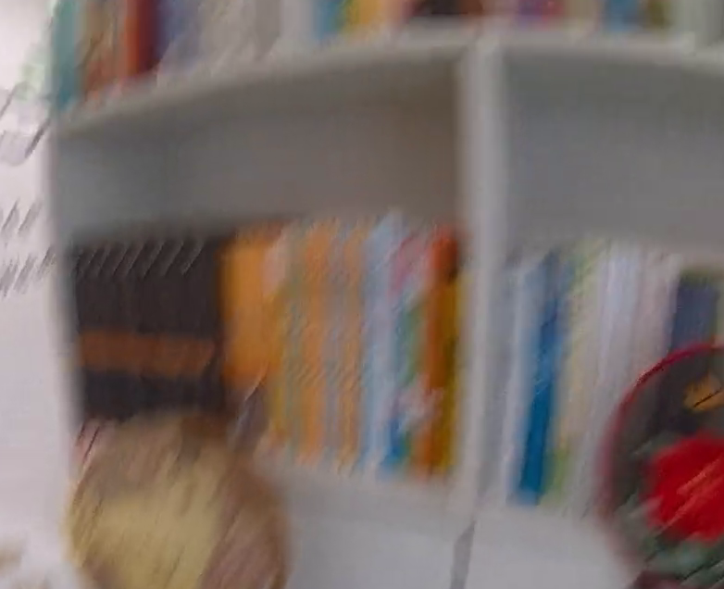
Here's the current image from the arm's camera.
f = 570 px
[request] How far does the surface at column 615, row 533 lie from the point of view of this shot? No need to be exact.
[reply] 389 millimetres.
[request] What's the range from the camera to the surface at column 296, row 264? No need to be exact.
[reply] 536 millimetres.
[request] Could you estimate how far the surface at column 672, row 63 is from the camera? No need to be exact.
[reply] 356 millimetres.
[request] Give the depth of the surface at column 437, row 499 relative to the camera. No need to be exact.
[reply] 473 millimetres.
